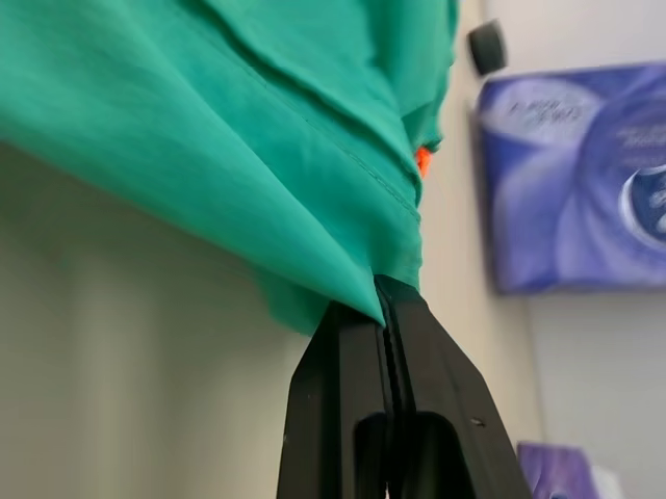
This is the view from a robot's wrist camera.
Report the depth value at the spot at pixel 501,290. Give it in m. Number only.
0.440
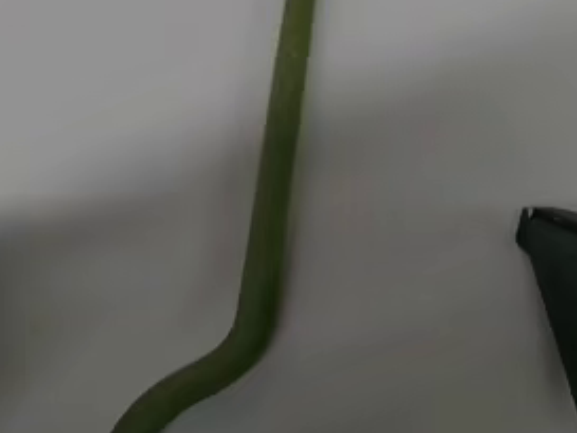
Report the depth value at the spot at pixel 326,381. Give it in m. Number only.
0.102
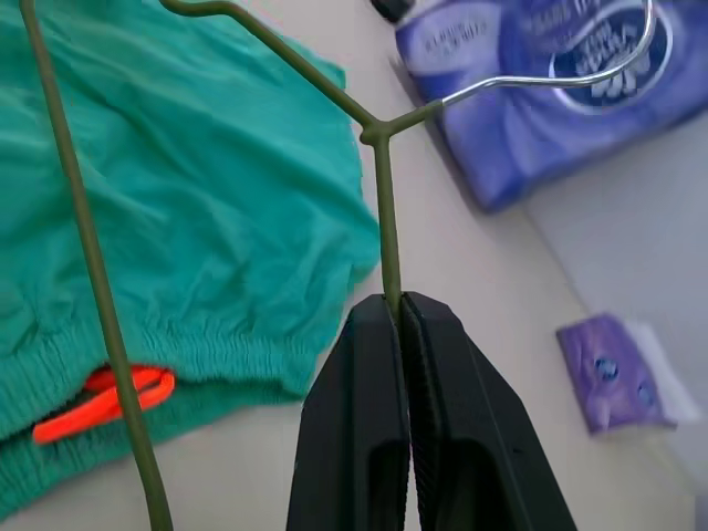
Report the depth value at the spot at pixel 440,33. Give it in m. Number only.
0.508
